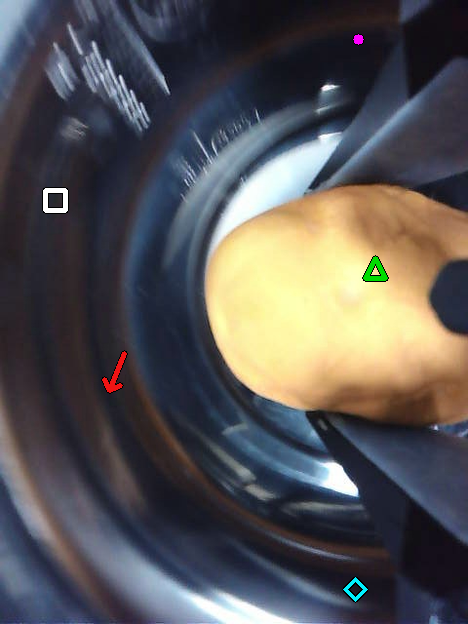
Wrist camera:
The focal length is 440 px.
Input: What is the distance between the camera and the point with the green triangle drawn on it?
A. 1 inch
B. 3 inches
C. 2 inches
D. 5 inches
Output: B. 3 inches
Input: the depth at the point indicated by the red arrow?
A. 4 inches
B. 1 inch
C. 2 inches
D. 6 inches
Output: D. 6 inches
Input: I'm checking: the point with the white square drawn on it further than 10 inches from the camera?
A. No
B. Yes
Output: A. No
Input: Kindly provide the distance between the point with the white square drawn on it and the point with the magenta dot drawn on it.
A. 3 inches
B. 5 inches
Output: B. 5 inches
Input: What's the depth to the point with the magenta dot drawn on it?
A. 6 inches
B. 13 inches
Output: A. 6 inches
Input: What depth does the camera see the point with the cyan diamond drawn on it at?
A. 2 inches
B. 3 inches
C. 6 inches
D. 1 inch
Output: C. 6 inches
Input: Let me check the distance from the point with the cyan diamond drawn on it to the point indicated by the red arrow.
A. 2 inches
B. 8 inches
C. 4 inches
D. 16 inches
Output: C. 4 inches
